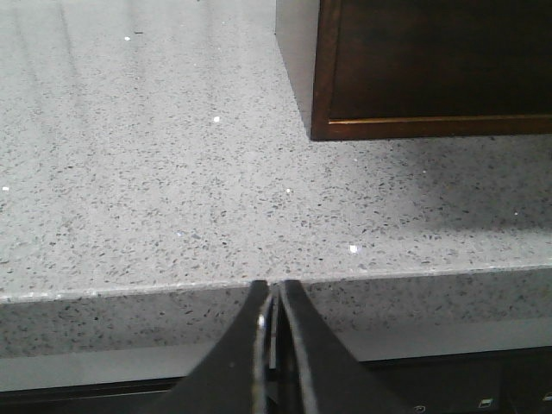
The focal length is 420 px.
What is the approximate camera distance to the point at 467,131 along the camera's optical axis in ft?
0.973

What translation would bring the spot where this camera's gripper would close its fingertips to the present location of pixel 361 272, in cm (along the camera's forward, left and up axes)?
(7.8, -3.9, -0.5)

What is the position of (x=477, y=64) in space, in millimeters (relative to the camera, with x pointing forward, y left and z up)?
(267, -125, 78)

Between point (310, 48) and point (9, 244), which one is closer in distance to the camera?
point (9, 244)

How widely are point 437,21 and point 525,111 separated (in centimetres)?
9.9

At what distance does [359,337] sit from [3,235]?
0.601 feet

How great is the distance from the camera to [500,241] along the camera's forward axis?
0.695ft

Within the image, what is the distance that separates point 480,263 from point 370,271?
52mm

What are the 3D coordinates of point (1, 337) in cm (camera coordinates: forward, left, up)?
(19.0, 12.2, -6.6)

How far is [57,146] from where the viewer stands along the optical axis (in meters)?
0.287

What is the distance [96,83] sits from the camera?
0.380 m

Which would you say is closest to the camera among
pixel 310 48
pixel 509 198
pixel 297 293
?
pixel 297 293

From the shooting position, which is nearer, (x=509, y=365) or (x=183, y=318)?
(x=183, y=318)

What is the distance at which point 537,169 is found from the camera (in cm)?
26.5

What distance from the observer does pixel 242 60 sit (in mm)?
434

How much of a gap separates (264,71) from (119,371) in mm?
294

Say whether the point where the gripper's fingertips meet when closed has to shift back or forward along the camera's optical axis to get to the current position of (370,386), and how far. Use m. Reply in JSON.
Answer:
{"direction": "back", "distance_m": 0.048}

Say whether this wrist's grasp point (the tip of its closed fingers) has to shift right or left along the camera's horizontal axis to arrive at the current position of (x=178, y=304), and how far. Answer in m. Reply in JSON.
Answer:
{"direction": "left", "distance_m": 0.043}

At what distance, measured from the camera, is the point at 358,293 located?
196mm

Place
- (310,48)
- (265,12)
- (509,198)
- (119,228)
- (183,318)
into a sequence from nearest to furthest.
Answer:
1. (183,318)
2. (119,228)
3. (509,198)
4. (310,48)
5. (265,12)

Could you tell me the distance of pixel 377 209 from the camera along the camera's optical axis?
0.232 meters

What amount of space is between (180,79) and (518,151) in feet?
0.918

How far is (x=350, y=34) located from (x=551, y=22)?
12.1 centimetres

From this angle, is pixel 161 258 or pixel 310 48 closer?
pixel 161 258

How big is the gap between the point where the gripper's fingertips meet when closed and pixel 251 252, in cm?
8.9

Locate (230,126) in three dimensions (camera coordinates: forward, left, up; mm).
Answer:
(314, 34, 47)

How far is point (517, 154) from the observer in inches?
10.99
